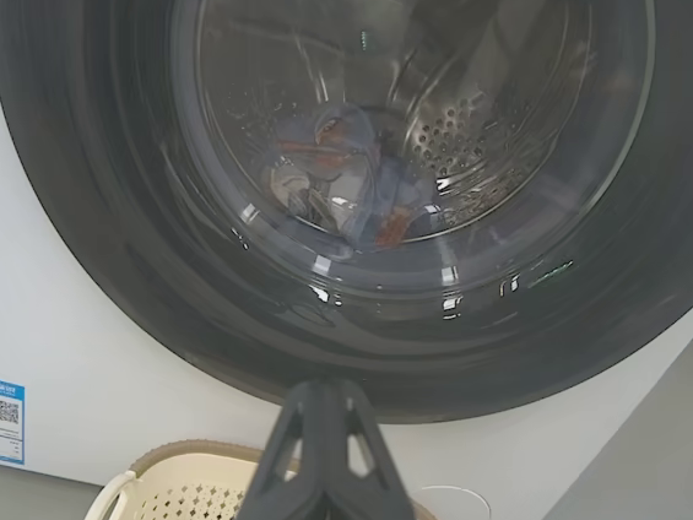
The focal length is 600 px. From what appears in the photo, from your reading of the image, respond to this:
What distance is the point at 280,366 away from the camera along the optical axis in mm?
421

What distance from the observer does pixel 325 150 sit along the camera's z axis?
482 mm

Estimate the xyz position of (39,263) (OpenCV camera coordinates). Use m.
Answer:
(-0.219, 0.003, 0.427)

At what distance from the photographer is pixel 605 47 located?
0.368 meters

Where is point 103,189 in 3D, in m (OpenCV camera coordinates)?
(-0.148, -0.043, 0.367)

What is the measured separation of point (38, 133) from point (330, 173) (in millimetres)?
223

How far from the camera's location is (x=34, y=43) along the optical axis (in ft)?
1.054

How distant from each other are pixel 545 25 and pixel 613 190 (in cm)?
11.2

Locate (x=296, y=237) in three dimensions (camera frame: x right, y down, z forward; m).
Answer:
(-0.038, -0.016, 0.463)

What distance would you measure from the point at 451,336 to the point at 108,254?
0.785ft

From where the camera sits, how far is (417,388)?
428 mm

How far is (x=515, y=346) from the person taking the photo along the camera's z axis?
1.369ft

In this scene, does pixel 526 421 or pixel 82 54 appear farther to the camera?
pixel 526 421

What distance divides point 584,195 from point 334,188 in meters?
0.194

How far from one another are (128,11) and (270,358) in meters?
0.234

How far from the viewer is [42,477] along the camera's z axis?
564 millimetres

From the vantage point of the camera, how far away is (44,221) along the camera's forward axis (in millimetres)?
409

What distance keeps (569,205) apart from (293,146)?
0.217 meters

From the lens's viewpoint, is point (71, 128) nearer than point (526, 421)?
Yes

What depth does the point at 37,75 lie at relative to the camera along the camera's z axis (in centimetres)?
33.0

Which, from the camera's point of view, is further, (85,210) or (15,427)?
(15,427)
